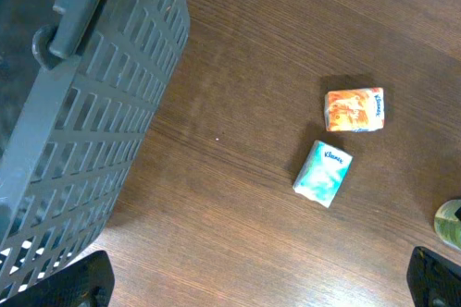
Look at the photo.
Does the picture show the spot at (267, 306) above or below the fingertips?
below
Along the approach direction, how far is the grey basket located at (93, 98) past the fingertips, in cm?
14.1 centimetres
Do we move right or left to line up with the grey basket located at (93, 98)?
left
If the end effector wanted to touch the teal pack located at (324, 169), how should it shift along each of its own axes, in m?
right: 0.080 metres, down: 0.112 metres, forward: 0.276 metres
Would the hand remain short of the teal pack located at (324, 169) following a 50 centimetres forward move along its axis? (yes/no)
no
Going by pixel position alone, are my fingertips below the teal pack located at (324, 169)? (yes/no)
yes
